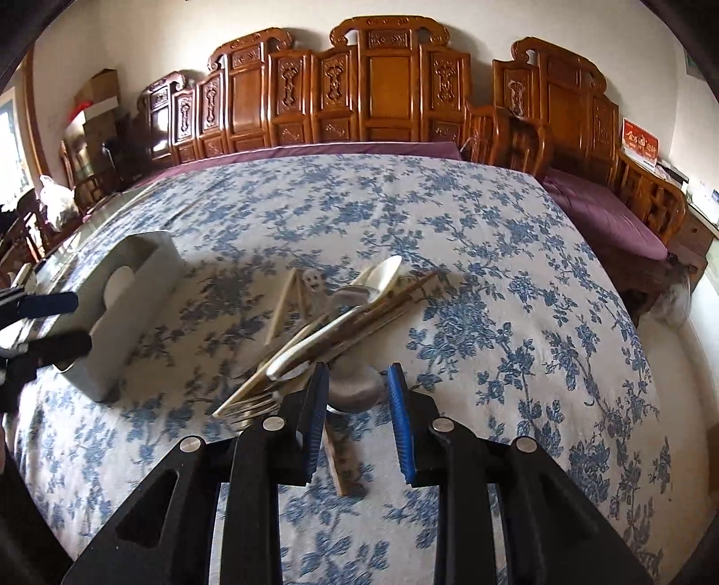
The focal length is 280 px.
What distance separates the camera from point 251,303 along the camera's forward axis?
9.82 inches

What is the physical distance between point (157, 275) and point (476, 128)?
3.152 ft

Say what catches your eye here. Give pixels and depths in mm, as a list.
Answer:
- wooden benches (387,89): 916 mm

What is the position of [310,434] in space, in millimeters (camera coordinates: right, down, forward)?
(-14, 39, 75)

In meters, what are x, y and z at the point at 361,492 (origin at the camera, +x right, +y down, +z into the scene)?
(0.002, 0.111, 0.137)

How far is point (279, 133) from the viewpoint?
110.8 cm

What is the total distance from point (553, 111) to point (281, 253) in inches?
51.89

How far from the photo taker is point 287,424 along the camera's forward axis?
7.7cm

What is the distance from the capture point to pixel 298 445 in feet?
0.23

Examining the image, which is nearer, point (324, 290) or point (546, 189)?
point (324, 290)

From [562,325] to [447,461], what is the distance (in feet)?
0.74

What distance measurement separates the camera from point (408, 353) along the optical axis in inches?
8.03

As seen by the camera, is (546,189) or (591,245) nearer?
(591,245)

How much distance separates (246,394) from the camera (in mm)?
173

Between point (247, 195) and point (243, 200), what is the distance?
24mm

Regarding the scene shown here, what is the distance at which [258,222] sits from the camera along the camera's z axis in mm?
359

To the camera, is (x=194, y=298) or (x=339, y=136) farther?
(x=339, y=136)

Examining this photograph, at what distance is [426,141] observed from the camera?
1013 mm
